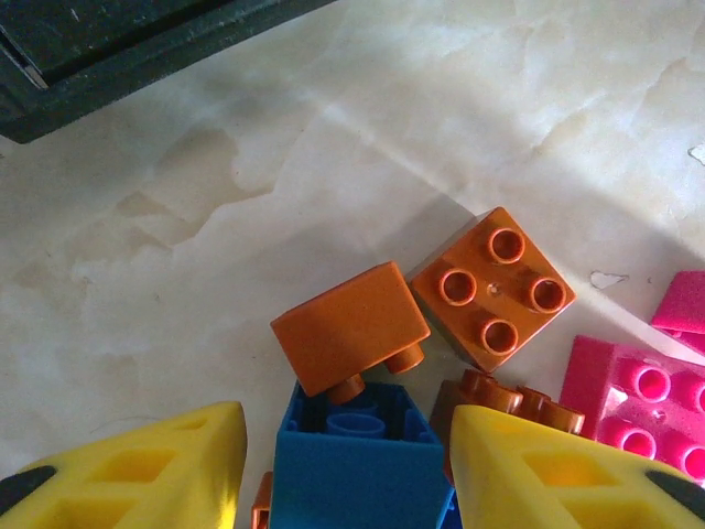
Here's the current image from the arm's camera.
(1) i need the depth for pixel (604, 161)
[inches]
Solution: Approximately 5.2 inches.
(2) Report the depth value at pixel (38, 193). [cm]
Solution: Roughly 12.7 centimetres.
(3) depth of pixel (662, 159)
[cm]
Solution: Approximately 13.3 centimetres.
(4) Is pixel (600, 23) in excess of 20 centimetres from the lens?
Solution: no
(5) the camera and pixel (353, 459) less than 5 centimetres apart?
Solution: no
